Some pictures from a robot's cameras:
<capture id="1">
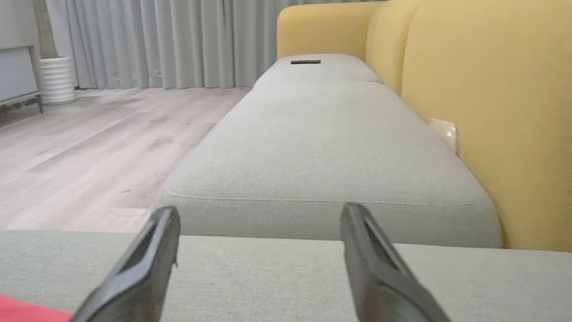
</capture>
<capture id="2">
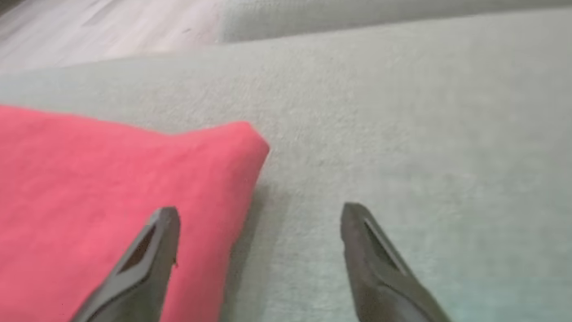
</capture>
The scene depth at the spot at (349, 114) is 0.7 feet.
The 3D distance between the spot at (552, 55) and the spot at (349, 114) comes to 0.4 feet.
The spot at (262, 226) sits 0.5 feet from the camera.
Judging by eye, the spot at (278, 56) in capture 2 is 1.0 feet from the camera.
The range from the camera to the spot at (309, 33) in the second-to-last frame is 9.3 feet.
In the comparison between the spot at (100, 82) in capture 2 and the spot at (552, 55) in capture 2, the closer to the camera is the spot at (552, 55) in capture 2.
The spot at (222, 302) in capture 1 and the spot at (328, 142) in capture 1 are 1.7 feet apart.
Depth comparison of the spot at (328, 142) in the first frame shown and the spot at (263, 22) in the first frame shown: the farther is the spot at (263, 22) in the first frame shown.
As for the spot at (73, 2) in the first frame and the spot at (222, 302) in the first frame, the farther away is the spot at (73, 2) in the first frame.
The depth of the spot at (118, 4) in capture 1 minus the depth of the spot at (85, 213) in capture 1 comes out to 7.8 feet.
